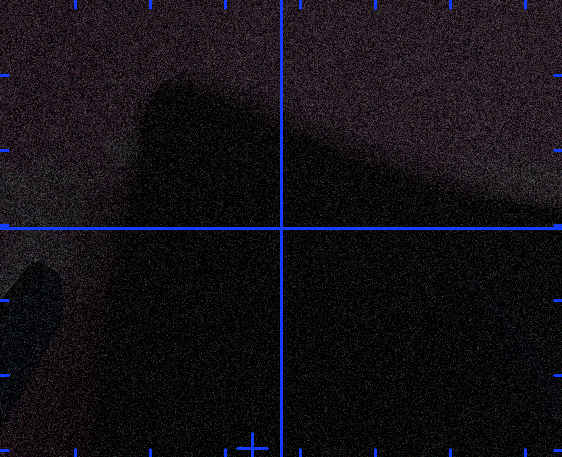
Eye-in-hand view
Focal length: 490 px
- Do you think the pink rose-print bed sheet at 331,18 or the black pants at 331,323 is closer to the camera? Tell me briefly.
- The black pants.
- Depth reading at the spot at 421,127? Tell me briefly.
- I'd say 0.185 m.
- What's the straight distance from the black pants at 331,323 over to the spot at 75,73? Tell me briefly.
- Approximately 0.141 m.
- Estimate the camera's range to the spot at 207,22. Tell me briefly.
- The camera is 0.200 m from the spot at 207,22.
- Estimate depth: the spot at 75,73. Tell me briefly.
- The depth is 0.185 m.
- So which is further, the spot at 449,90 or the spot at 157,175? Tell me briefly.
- The spot at 449,90 lies farther out.
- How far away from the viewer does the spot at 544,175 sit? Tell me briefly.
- 0.182 m, roughly.
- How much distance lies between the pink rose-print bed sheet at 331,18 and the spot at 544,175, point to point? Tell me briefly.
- About 0.117 m.
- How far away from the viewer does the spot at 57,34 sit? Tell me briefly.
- It's roughly 0.193 m from the lens.
